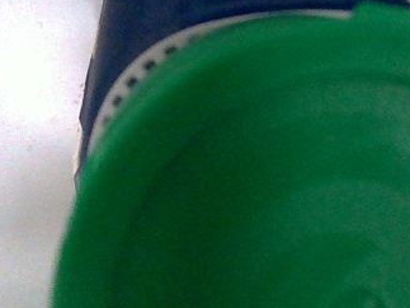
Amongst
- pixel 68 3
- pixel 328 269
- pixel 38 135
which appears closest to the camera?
pixel 328 269

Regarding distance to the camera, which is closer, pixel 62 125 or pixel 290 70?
pixel 290 70

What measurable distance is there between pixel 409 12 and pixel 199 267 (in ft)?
0.139

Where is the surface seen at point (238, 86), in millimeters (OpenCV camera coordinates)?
(4, -8, 64)

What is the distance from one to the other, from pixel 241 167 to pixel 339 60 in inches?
0.71

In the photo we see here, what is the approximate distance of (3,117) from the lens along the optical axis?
0.252 meters

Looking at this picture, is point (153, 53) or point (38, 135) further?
point (38, 135)

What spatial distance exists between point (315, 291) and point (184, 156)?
0.075ft

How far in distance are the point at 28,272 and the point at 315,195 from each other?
7.63 inches

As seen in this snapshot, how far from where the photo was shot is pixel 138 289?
66 millimetres

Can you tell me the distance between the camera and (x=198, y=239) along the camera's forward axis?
64 mm

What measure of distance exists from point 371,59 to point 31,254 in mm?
202

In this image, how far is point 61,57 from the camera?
268 mm

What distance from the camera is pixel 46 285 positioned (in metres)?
0.225

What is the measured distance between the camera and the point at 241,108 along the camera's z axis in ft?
0.210

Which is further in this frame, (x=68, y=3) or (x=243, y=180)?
(x=68, y=3)

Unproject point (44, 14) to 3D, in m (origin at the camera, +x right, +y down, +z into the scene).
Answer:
(-0.090, -0.078, 0.276)

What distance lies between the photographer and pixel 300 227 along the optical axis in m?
0.063

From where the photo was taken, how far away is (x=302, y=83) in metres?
0.064

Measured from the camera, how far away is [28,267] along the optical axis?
227 millimetres

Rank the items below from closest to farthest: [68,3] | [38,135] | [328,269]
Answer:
[328,269] → [38,135] → [68,3]

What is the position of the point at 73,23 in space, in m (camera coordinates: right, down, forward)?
(-0.074, -0.072, 0.276)
